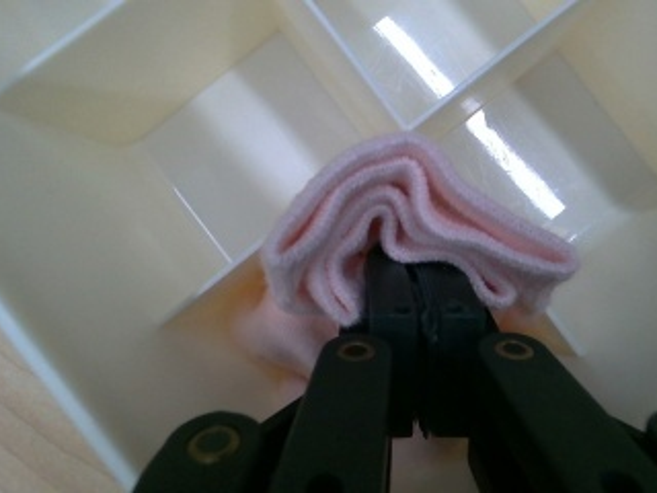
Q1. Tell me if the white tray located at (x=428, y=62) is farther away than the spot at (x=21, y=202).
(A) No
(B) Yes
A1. B

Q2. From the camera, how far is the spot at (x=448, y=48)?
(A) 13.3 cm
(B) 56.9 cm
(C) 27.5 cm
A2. A

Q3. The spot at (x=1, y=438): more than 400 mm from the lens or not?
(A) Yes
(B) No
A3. B

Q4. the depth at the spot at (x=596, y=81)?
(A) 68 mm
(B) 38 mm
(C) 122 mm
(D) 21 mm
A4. C

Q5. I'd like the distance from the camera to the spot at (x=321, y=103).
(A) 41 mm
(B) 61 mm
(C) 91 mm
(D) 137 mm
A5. D

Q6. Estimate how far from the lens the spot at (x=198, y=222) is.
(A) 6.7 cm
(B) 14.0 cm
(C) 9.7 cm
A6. B

